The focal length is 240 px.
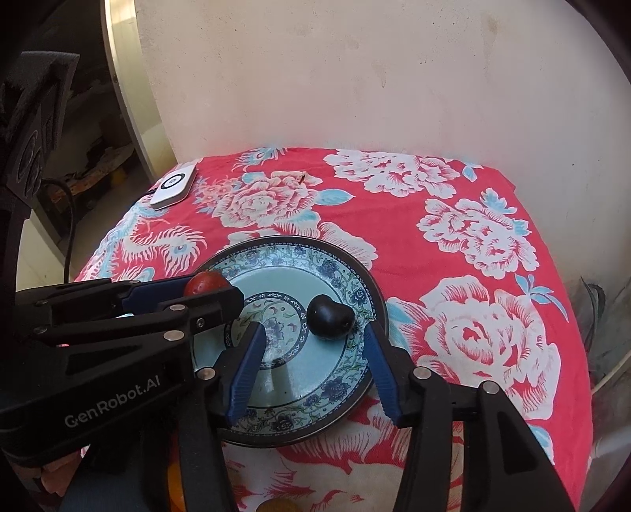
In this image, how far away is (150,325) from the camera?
0.223 ft

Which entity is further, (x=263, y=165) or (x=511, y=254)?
(x=263, y=165)

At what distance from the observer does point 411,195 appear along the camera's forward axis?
0.235 meters

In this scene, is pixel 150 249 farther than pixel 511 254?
Yes

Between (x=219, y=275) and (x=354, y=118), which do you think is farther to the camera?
(x=354, y=118)

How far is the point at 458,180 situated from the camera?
253 mm

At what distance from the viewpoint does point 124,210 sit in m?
1.504

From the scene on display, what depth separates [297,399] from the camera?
0.115 m

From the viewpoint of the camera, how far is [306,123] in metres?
0.299

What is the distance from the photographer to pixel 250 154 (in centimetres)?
33.9

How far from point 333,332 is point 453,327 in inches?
3.14

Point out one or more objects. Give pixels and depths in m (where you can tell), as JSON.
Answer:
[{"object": "plate", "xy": [296, 242], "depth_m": 0.184}, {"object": "dark fruit", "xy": [329, 317], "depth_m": 0.128}, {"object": "apple", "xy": [203, 284]}]

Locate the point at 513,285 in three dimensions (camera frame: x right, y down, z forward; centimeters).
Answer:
(15.9, 1.6, 14.8)

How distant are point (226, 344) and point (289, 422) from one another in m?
0.066

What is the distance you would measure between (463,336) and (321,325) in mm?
92

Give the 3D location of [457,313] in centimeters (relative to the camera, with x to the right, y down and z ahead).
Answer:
(9.5, 3.3, 14.2)

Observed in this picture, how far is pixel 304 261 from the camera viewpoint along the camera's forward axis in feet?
0.589

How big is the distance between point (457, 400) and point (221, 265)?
0.175m
